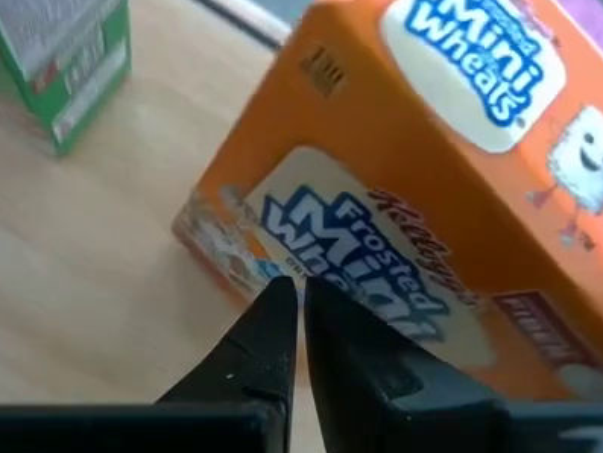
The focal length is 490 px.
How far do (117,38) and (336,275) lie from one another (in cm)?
9.9

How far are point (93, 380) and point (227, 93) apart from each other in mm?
110

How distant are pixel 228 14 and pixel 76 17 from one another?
3.51 inches

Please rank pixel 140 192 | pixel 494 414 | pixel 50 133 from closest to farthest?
1. pixel 494 414
2. pixel 50 133
3. pixel 140 192

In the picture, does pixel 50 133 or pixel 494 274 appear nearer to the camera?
pixel 494 274

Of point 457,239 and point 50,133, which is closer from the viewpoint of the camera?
point 457,239

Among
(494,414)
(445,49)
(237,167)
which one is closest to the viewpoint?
(494,414)

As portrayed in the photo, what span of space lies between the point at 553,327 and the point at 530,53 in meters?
0.039

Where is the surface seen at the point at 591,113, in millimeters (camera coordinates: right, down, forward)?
(41, -16, 74)

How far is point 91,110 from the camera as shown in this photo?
15.9 cm

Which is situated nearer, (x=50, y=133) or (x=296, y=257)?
(x=296, y=257)

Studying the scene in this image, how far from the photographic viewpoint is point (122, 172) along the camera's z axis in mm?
167

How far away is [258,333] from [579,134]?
54 mm

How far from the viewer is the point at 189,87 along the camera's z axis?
17.9 cm

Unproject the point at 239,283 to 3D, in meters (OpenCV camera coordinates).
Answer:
(-0.020, 0.018, 0.154)

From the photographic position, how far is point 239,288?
6.20 inches

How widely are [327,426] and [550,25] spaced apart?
7.3 cm

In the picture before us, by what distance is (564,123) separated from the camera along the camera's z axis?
7.1cm

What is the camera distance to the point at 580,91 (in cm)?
7.4

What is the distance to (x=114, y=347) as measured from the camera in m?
0.158

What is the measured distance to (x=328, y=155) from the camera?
81mm

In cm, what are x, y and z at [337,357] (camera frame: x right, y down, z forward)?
(0.5, 2.0, 7.7)

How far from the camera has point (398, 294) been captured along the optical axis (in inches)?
3.75
